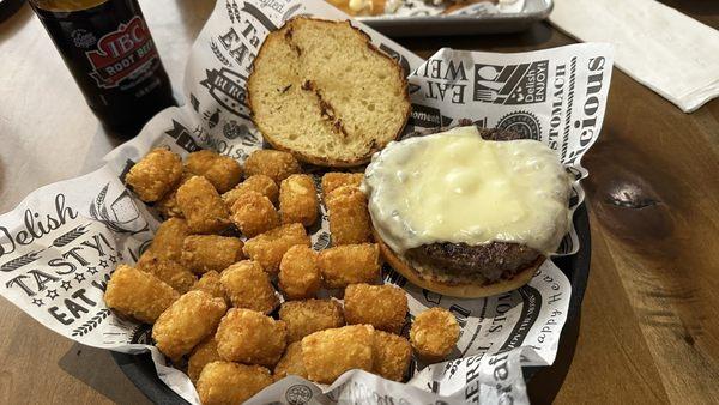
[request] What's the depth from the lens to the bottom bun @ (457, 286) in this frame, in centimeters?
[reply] 41.6
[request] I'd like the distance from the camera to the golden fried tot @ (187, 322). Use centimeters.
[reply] 39.9
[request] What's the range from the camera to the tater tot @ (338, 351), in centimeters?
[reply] 38.3
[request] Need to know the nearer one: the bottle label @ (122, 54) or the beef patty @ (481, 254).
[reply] beef patty
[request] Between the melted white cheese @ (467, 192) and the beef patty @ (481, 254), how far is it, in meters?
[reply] 0.036
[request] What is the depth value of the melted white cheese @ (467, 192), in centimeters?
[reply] 42.3
